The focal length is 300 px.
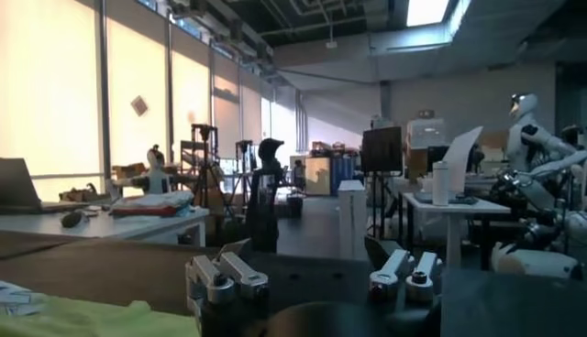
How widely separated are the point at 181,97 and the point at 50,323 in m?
5.649

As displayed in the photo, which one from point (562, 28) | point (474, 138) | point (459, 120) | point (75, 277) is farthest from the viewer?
point (459, 120)

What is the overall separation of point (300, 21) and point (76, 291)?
6416 mm

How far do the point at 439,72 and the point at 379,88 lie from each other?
1.504m

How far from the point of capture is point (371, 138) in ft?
7.676

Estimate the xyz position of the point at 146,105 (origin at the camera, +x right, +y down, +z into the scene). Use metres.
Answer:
(-2.372, -1.078, 4.796)

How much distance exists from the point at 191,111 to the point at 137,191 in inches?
110.37

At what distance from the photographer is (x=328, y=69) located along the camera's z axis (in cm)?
722.2

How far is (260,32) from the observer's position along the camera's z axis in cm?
648.4

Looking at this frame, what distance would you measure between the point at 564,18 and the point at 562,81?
6.790 feet

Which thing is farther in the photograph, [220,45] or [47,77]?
[220,45]

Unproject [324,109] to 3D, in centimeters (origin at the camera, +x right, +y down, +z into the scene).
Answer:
(77.3, -168.9, 799.3)

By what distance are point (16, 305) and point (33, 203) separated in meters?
1.188

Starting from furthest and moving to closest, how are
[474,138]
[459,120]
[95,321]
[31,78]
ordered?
1. [459,120]
2. [31,78]
3. [474,138]
4. [95,321]

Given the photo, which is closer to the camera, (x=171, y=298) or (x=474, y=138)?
(x=171, y=298)

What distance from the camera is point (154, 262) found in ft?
2.219

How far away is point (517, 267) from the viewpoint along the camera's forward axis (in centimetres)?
230.4

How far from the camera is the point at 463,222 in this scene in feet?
11.818

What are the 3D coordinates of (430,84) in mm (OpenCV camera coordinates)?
(3410, -2228, 7555)

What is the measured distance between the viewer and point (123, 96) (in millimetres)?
4401

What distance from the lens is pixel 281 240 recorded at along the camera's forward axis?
3.885 meters

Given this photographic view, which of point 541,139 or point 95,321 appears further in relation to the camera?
point 541,139

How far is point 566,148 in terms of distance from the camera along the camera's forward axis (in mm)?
2181
